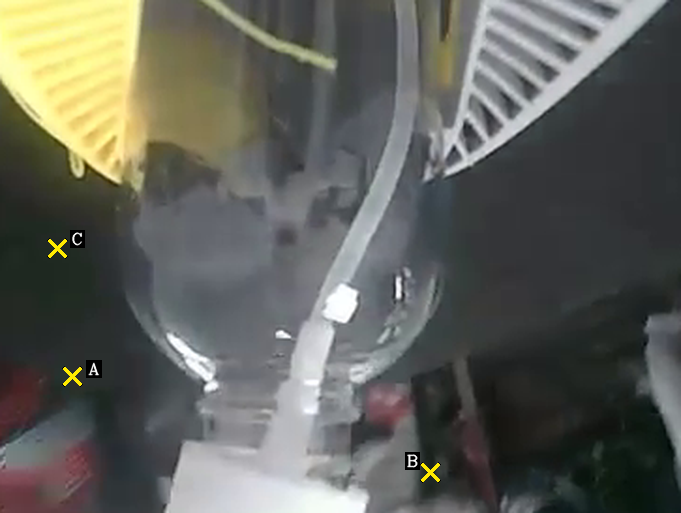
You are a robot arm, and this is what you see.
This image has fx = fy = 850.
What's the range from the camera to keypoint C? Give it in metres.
0.38 m

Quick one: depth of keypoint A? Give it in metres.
0.49 m

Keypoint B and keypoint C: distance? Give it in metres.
1.64 m

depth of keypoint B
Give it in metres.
1.91 m

